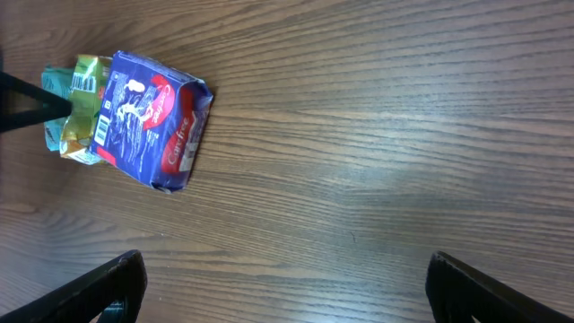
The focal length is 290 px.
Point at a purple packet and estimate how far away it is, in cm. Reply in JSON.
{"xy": [156, 102], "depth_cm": 30.1}
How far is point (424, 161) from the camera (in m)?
0.262
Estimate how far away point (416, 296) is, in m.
0.262
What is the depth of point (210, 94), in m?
0.336
